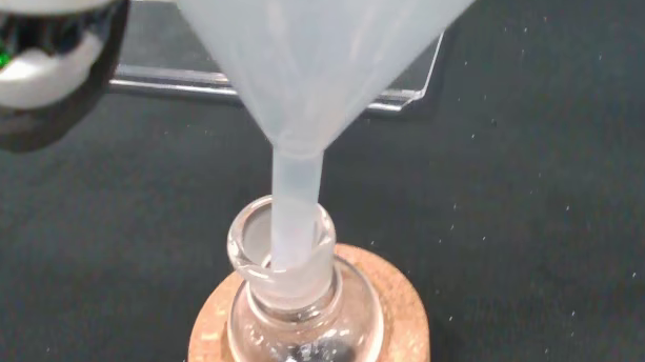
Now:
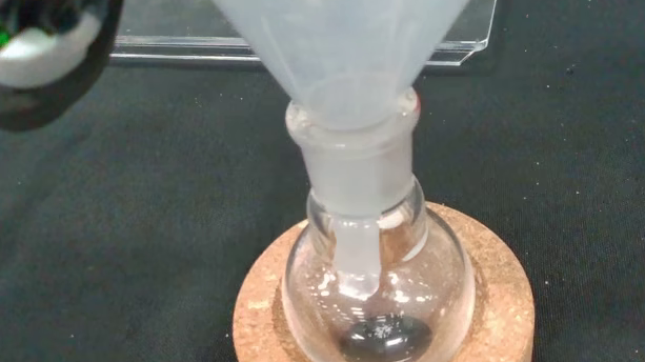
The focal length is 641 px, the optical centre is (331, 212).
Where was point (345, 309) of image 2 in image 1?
[278, 341]
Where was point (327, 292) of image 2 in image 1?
[265, 331]
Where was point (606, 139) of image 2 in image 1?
[514, 190]
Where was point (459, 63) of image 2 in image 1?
[399, 109]
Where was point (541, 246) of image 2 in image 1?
[451, 284]
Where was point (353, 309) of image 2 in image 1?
[284, 341]
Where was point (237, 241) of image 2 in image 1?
[196, 269]
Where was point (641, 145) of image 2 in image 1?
[542, 197]
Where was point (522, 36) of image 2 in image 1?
[455, 87]
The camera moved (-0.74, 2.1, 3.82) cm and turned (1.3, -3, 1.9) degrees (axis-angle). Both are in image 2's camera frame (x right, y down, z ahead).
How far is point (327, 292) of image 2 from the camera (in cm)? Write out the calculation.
Match in image 1: (265, 331)
Lens distortion: small
With the camera's turn undone = (265, 331) rotated by (-1.3, 3, -1.9) degrees = (303, 347)
Parallax in y = 347 − 292 = 55 px
Pixels from centre = 347 − 212 = 135 px
Depth = (focal length × move down − pixels from centre × move ahead) ÷ parallax = (641 × 2.1 − 135 × 3.82) ÷ 55 = (1346.1 − 515.7) ÷ 55 = 830.4 ÷ 55 = 15.1 cm
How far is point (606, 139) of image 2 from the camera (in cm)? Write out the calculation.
Match in image 1: (514, 190)
Lens distortion: small
With the camera's turn undone = (514, 190) rotated by (-1.3, 3, -1.9) degrees = (550, 198)
Parallax in y = 198 − 139 = 59 px
Pixels from centre = 198 − 212 = -14 px
Depth = (focal length × move down − pixels from centre × move ahead) ÷ parallax = (641 × 2.1 − (-14) × 3.82) ÷ 59 = (1346.1 − (-53.48)) ÷ 59 = 1399.58 ÷ 59 = 23.7 cm
